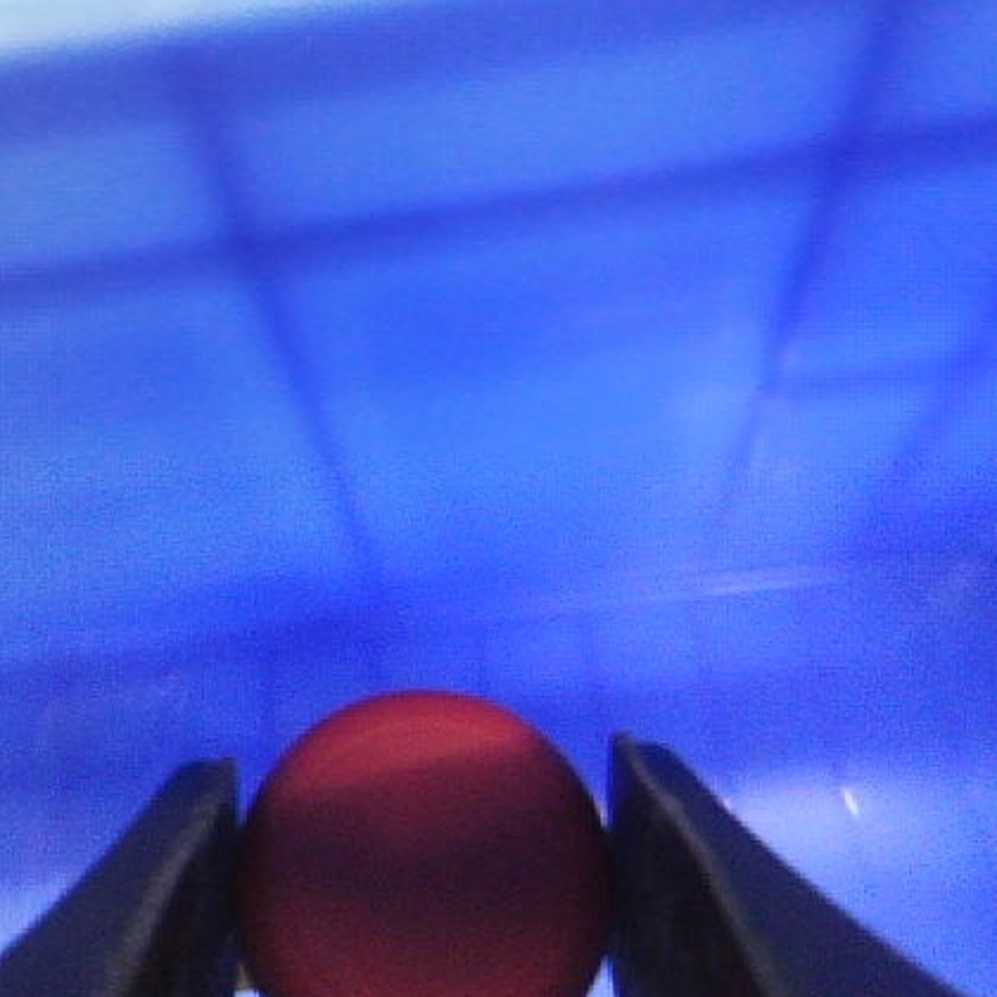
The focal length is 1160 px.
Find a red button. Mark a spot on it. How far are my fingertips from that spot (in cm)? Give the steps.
Where the fingertips would meet: at (424, 839), depth ≈ 11.7 cm
Red button: at (426, 846), depth ≈ 11.1 cm
Forward = object depth − fingertip depth = 11.1 − 11.7 = -0.6 cm
Right of the fingertips ≈ 0.0 cm
Down from the fingertips ≈ -0.1 cm
Distance = √(forward² + right² + down²) = √((-0.6)² + 0.0² + (-0.1)²) = 0.6 cm
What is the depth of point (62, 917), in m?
0.09
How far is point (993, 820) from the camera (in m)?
0.20
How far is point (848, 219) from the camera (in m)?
0.12
